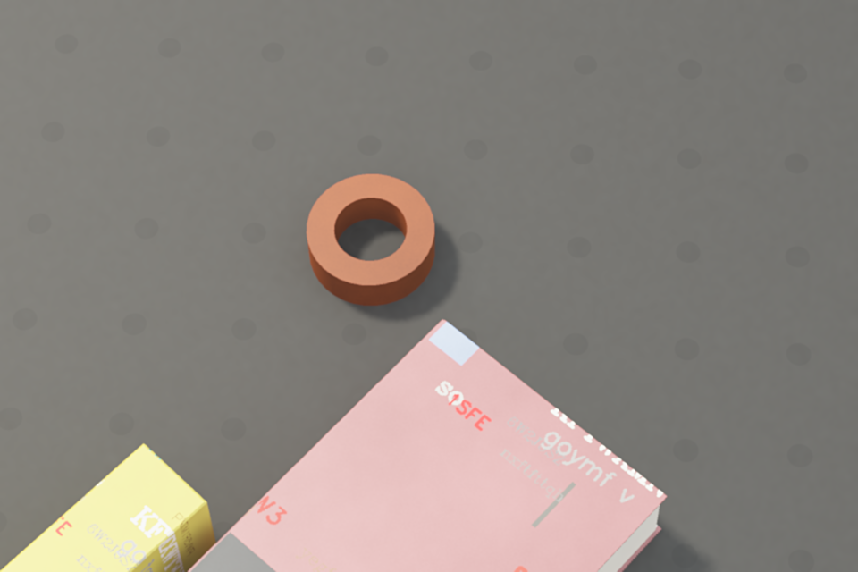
1. Is the point at (386, 189) at less than 180 centimeters from the camera? Write 1 for yes and 0 for no.
1
2. What's the distance from my viewpoint to the point at (405, 362)? (in cm)
106.2 centimeters
3. Can you estimate how far the point at (386, 189) is from the point at (405, 362)? (in cm)
9.5 centimeters
4. distance from camera to the point at (437, 398)? (in cm)
105.4 centimeters
5. Estimate the distance between the camera and the point at (434, 431). (in cm)
104.7 centimeters
6. What is the Euclidean distance between the point at (346, 522) and the point at (410, 242)? (in cm)
14.1 centimeters
7. Can you tell if the point at (789, 141) is more than 290 centimeters away from the camera? Write 1 for yes and 0 for no.
0
